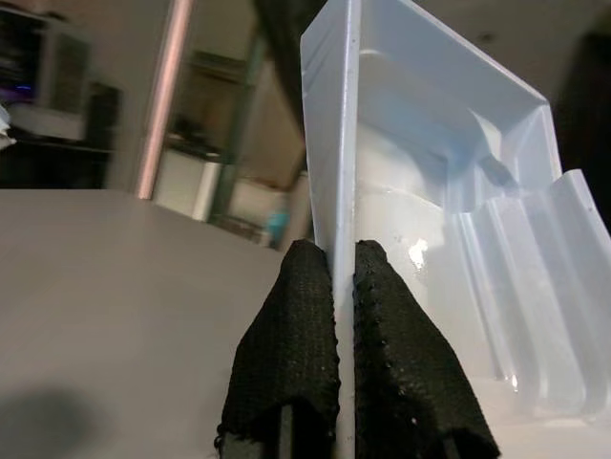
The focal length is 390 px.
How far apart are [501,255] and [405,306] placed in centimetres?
11.9

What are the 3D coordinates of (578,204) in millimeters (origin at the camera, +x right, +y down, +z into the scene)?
(114, -9, 161)

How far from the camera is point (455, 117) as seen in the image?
7.04 inches

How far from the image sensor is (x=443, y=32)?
14.9 centimetres

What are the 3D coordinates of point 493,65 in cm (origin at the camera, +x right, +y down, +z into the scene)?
(8.0, -6.8, 16.5)

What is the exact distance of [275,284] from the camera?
72 millimetres

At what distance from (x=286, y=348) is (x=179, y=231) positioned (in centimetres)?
82.1

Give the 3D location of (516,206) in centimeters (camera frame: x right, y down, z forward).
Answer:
(9.6, -0.9, 17.7)

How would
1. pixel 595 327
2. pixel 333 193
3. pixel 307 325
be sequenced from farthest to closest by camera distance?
pixel 595 327
pixel 333 193
pixel 307 325

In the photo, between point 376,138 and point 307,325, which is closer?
point 307,325

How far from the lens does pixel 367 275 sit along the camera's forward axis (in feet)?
0.246

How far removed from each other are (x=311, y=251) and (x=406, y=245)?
0.082 meters

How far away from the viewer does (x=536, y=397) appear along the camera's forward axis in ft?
0.471

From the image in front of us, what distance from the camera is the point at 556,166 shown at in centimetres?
17.4

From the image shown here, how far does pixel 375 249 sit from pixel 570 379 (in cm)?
11.8

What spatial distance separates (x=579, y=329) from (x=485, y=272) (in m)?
0.039

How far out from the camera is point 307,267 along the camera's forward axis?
0.074 metres

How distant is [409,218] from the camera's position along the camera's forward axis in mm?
159

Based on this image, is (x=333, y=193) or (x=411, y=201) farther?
(x=411, y=201)

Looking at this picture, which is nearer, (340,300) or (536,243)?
(340,300)

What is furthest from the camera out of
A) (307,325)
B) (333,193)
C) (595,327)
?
(595,327)

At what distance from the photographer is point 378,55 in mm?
152
